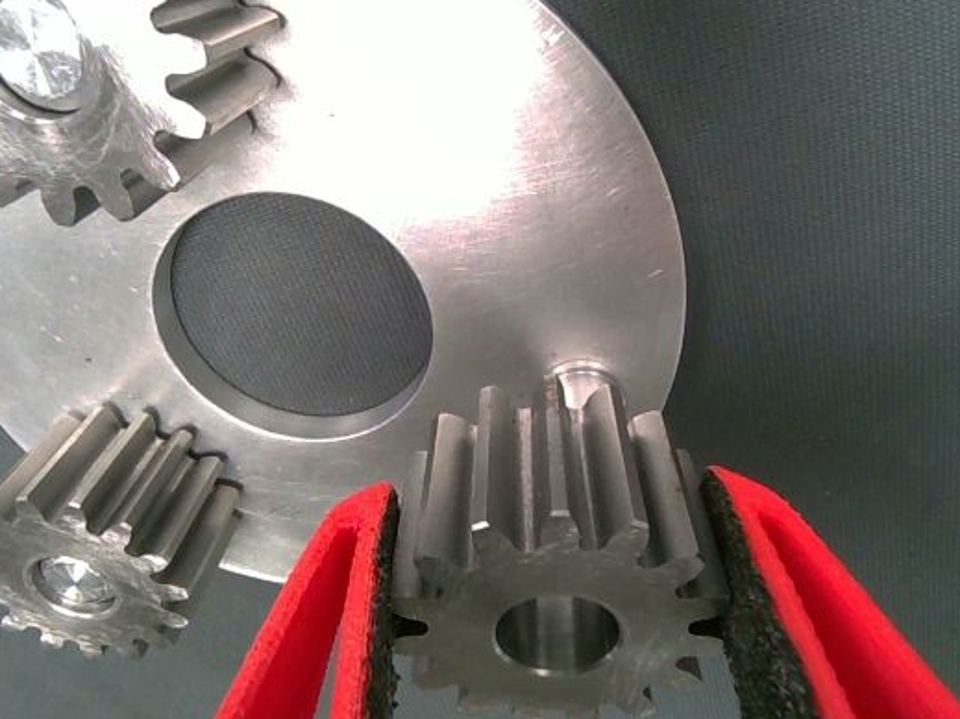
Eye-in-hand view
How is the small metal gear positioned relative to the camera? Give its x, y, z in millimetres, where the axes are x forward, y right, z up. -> [116, -64, -35]
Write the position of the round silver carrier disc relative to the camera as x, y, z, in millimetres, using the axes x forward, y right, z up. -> [105, -7, 32]
